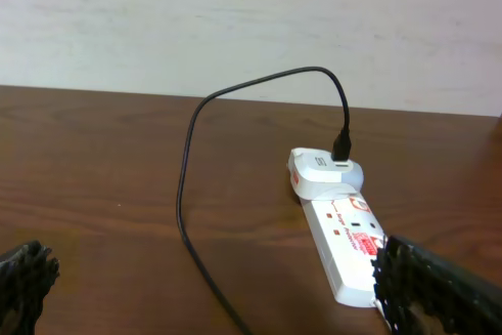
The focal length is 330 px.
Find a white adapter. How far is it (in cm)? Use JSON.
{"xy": [325, 180], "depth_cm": 33.2}
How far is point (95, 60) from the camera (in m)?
0.577
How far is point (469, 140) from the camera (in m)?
0.517
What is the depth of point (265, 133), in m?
0.502
